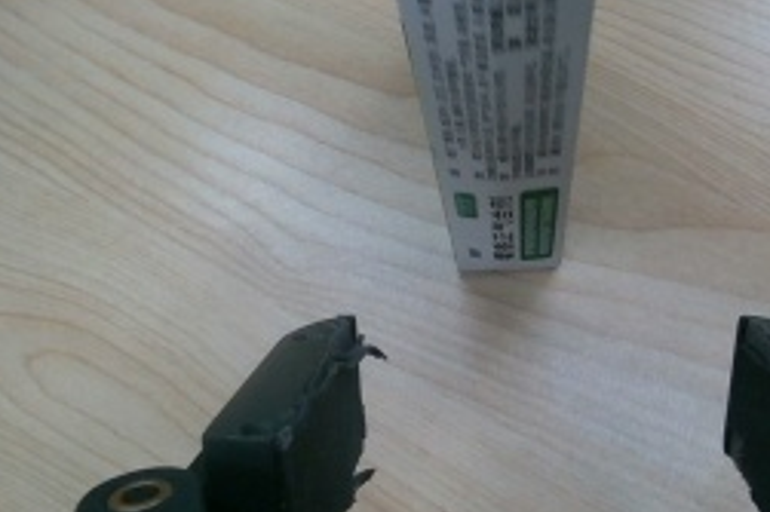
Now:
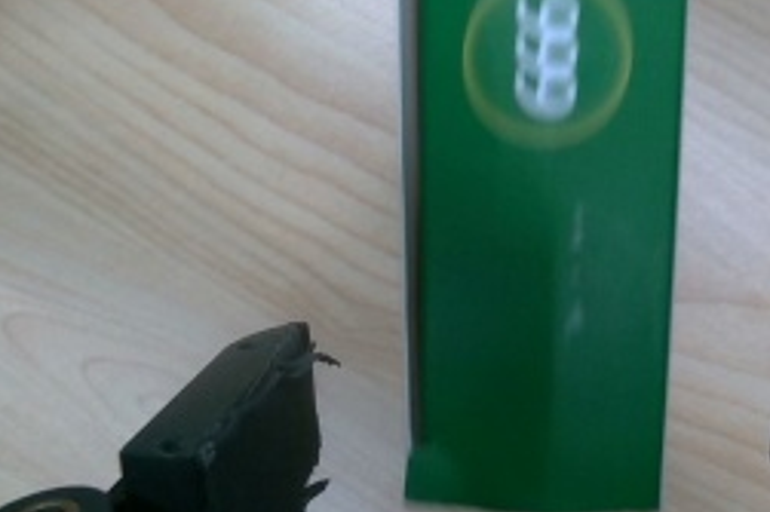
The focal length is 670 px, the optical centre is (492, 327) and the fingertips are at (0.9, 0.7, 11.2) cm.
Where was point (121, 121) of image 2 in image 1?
[81, 80]
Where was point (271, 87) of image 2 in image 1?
[239, 49]
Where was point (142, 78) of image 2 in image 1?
[111, 45]
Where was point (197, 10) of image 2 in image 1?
out of view
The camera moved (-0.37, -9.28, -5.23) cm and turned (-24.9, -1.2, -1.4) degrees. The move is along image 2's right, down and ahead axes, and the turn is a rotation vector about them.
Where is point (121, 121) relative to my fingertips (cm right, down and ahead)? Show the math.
In image 1: (81, 80)
Lens distortion: small
With the camera's turn undone = (81, 80) rotated by (24.9, 1.2, 1.4) degrees = (-19, -353)
Parallax in y = -353 - 121 = -474 px
Pixels from centre = -353 - 327 = -680 px
Depth = (focal length * move down - pixels from centre * move ahead) / parallax = (670 * (-9.28) - (-680) * (-5.23)) / (-474) = (-6217.6 - 3556.4) / (-474) = -9774 / (-474) = 20.6 cm
Right of the camera = (x - centre x) * depth / focal length = (121 - 492) * 20.6 / 670 = -11.4 cm
Down from the camera = (y - centre y) * depth / focal length = (121 - 327) * 20.6 / 670 = -6.3 cm
From the fingertips = (right, down, depth) - fingertips = (-11.4, -6.3, 20.6) - (0.9, 0.7, 11.2) = (-12.3, -7.0, 9.4) cm
Is that point where the fingertips would close? no
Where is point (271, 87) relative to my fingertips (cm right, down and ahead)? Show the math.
In image 1: (239, 49)
Lens distortion: small
With the camera's turn undone = (239, 49) rotated by (24.9, 1.2, 1.4) degrees = (180, -406)
Parallax in y = -406 - 87 = -493 px
Pixels from centre = -406 - 327 = -733 px
Depth = (focal length * move down - pixels from centre * move ahead) / parallax = (670 * (-9.28) - (-733) * (-5.23)) / (-493) = (-6217.6 - 3833.59) / (-493) = -10051.19 / (-493) = 20.4 cm
Right of the camera = (x - centre x) * depth / focal length = (271 - 492) * 20.4 / 670 = -6.7 cm
Down from the camera = (y - centre y) * depth / focal length = (87 - 327) * 20.4 / 670 = -7.3 cm
From the fingertips = (right, down, depth) - fingertips = (-6.7, -7.3, 20.4) - (0.9, 0.7, 11.2) = (-7.6, -8.0, 9.2) cm
Is that point where the fingertips would close? no
